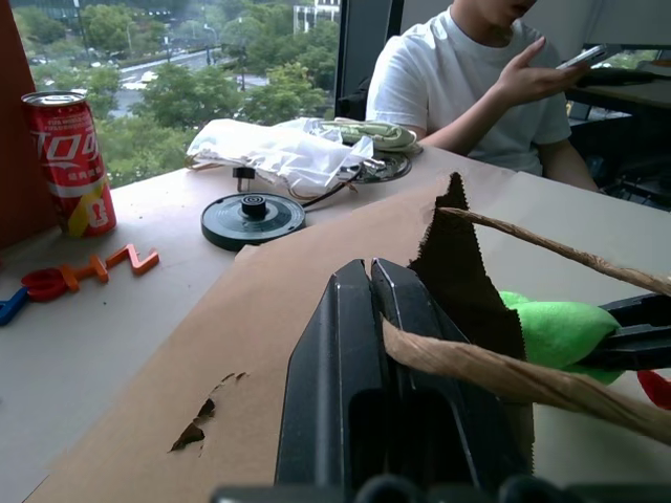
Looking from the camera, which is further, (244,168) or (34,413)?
(244,168)

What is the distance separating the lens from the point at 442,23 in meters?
0.877

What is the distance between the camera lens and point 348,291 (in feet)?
0.252

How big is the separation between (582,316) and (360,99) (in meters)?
0.826

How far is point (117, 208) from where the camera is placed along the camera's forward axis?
0.491 m

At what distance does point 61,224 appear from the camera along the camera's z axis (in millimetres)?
420

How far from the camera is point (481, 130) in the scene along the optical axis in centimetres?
81.7

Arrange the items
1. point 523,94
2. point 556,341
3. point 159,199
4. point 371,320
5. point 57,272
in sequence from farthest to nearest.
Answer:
point 523,94 > point 159,199 > point 57,272 > point 556,341 > point 371,320

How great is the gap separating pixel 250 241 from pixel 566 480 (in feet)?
1.047

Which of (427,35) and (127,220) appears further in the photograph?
(427,35)

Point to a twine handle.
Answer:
[504, 379]

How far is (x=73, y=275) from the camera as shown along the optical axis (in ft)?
1.216

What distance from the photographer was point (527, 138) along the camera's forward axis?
3.017 feet

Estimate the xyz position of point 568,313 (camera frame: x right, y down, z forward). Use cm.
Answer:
(12.9, 3.1, 22.6)

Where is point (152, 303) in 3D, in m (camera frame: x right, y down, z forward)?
(-0.157, 0.040, 0.356)

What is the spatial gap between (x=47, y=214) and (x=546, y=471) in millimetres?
500

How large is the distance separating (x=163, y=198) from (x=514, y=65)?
2.173 feet

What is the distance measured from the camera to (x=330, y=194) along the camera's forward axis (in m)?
0.540
